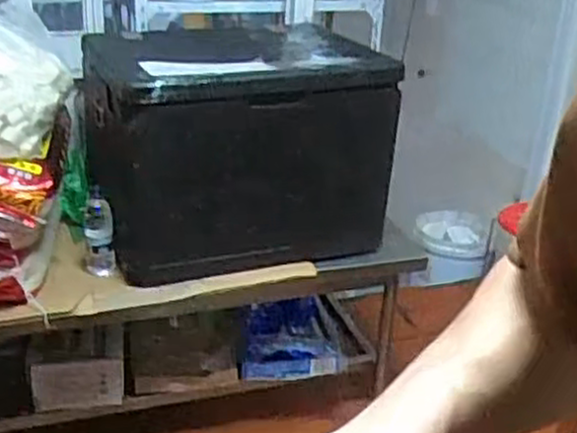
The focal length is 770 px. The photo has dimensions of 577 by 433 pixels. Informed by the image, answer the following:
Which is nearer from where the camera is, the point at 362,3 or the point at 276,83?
the point at 276,83

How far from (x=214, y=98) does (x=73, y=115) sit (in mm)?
582

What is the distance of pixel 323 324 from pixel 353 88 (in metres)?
0.661

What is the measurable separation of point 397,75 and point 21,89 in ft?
2.743

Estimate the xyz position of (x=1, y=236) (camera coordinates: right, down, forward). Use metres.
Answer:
(-0.590, 0.041, 1.548)

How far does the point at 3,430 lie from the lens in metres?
1.826

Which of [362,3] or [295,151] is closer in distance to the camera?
[295,151]

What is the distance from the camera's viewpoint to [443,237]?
2862 mm

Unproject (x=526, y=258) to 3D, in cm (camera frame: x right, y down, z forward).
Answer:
(12.8, 2.3, 42.0)

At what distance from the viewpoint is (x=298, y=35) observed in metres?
1.988

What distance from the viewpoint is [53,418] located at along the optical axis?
1.845m

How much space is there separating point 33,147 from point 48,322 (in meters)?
0.380

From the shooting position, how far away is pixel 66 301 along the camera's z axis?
1650 mm

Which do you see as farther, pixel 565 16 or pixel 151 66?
pixel 565 16

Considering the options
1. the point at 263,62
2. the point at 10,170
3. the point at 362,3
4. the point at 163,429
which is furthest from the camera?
the point at 362,3

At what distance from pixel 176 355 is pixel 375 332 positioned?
0.579 metres

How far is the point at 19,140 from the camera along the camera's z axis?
157.5 centimetres

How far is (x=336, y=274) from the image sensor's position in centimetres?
180.8

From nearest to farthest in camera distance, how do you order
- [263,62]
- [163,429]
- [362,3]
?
[263,62], [163,429], [362,3]

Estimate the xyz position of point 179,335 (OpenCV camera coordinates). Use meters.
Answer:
(-0.276, 0.300, 1.919)

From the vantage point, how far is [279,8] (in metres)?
2.288

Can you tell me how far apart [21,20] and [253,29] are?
2.121ft

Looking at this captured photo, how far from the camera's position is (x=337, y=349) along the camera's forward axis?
2042 mm
